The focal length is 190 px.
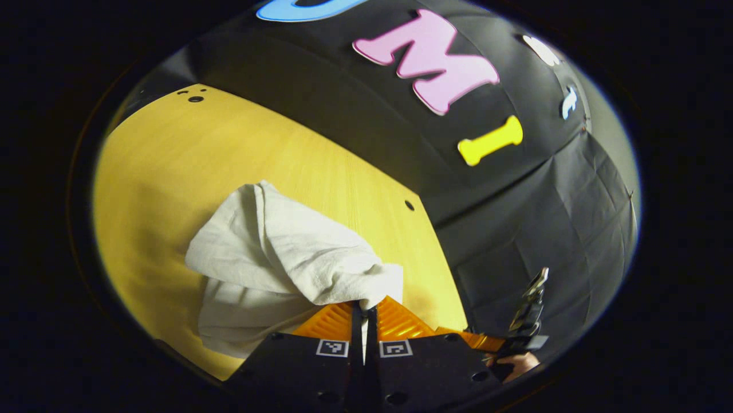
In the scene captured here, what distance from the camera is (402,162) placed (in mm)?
658

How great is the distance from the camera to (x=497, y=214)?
27.57 inches

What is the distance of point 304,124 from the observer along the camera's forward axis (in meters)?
0.506

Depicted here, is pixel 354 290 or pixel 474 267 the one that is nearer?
pixel 354 290

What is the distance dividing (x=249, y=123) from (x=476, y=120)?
0.678 meters

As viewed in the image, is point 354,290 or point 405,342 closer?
point 405,342

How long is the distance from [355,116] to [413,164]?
0.306 meters

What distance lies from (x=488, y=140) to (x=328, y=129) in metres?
0.560

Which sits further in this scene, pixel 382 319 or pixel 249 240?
pixel 249 240

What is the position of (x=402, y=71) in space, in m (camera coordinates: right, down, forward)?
(0.092, -0.392, 0.332)

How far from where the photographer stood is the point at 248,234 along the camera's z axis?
145 mm

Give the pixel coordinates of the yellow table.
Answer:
(172, 166)

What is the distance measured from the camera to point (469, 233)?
736mm

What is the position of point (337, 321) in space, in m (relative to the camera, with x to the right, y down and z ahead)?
(-0.018, 0.080, 0.094)

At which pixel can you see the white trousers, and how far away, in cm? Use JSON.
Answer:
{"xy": [269, 252], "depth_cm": 13.6}

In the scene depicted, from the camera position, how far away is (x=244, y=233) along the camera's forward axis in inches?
5.68

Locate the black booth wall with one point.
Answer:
[515,218]

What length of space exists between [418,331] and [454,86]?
1.849 ft

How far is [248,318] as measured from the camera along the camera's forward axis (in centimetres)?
11.6

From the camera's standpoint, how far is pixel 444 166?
661 mm
